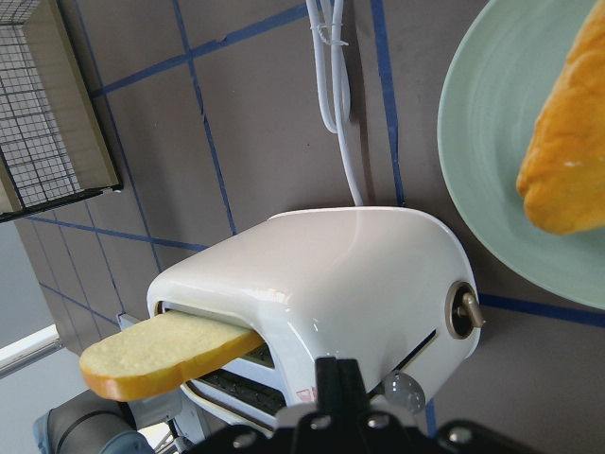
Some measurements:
[request] Determine whether point (86, 324) is positioned at a distance of less than 20 inches from the camera.
[reply] no
[request] How far off is point (502, 147) from point (586, 313)?
[reply] 4.8 inches
[request] Now find how far point (142, 151) is from point (527, 392).
[reply] 22.0 inches
